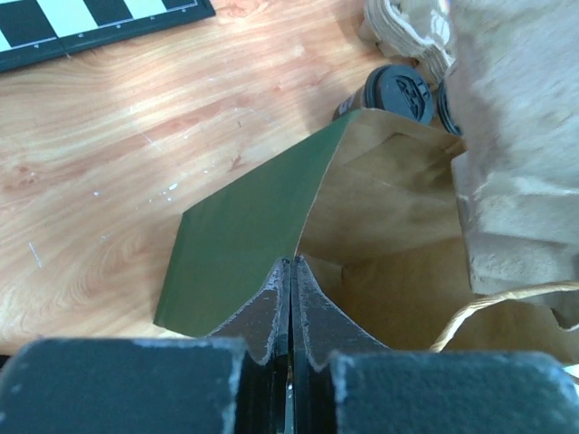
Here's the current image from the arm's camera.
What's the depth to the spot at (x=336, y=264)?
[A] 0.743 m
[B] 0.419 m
B
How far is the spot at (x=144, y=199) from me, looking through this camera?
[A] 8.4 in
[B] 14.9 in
B
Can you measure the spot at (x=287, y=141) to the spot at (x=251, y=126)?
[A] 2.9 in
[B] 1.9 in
B
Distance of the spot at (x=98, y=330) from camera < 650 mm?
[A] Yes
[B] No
A
